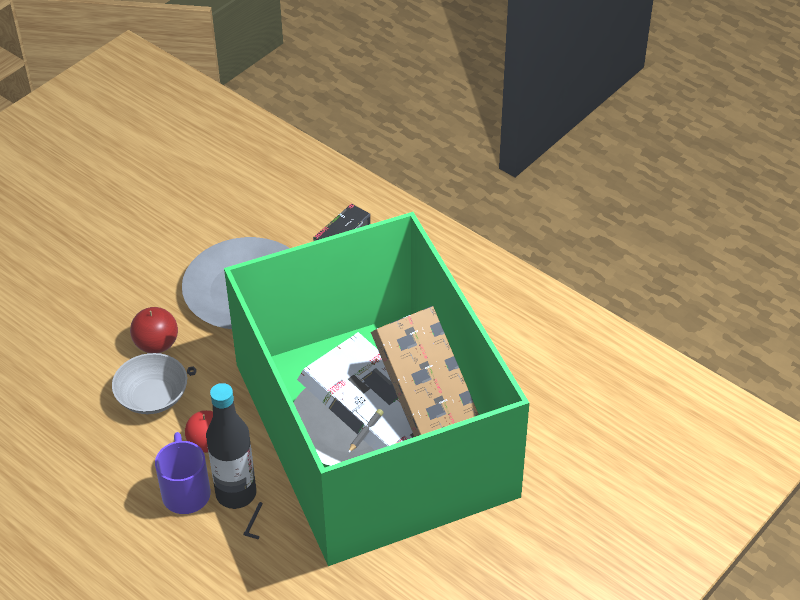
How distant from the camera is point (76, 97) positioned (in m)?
2.87

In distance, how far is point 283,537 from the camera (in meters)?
2.21

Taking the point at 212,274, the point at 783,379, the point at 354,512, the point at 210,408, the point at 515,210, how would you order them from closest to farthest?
the point at 354,512 → the point at 210,408 → the point at 212,274 → the point at 783,379 → the point at 515,210

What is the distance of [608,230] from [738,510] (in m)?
1.56

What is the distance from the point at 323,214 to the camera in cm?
265.3

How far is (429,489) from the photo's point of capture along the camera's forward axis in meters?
2.14

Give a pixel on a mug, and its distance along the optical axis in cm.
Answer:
(182, 476), 228.0 cm

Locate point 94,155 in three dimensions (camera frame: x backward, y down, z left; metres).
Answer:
(-2.758, -0.256, 0.542)

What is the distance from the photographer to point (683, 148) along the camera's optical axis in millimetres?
3924

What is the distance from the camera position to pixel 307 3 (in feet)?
14.24

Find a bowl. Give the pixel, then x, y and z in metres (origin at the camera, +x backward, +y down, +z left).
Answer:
(149, 383), at (-2.399, 0.129, 0.387)

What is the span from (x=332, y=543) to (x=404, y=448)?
194mm

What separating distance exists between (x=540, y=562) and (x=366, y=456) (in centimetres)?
32.6

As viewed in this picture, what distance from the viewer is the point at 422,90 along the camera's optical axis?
13.399 ft

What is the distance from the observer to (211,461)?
2.18 m

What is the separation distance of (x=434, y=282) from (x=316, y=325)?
0.22 m

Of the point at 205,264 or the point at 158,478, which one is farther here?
the point at 205,264

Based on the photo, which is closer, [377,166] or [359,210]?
[359,210]

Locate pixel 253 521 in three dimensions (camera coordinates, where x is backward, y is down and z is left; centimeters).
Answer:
(-222.6, 31.7, 21.0)
